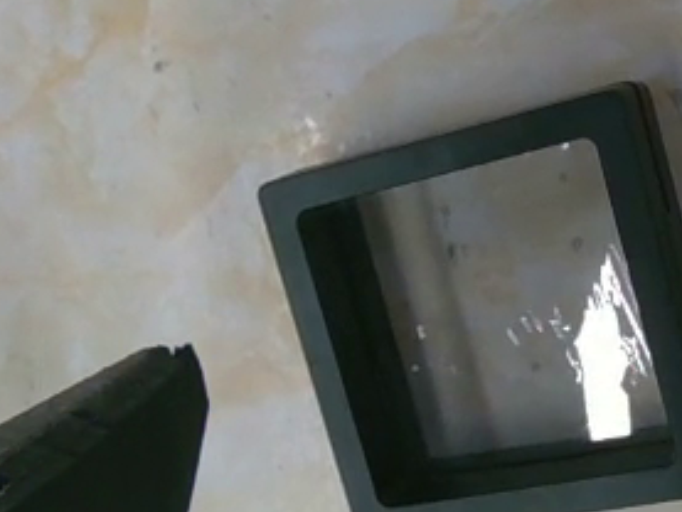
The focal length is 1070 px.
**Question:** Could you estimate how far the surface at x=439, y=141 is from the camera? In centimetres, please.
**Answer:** Maybe 18.0cm.

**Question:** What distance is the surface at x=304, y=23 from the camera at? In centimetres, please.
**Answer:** Around 21.0cm.

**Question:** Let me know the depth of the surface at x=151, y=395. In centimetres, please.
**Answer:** It's 13.8cm away.

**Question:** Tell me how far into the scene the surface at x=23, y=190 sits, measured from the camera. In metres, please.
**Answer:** Estimated at 0.253m.

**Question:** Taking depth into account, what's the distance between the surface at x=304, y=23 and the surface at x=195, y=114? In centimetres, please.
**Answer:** Best guess: 3.2cm.

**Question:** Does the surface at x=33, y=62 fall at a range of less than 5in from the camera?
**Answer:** No.

